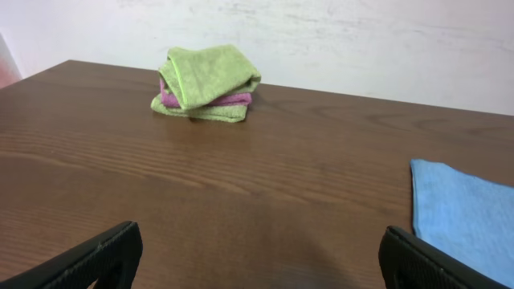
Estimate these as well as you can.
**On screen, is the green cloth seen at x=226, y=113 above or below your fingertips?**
Above.

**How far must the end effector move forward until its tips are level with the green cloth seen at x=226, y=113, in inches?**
14.4 in.

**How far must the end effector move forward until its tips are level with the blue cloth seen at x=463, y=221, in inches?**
6.9 in.

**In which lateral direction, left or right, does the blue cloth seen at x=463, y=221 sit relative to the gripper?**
Right.

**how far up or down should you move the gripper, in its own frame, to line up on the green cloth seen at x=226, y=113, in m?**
0.080 m down.

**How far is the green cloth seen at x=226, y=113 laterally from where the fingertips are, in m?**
0.058 m left.

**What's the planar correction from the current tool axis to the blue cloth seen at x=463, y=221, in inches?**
10.0 in right and 6.0 in down.

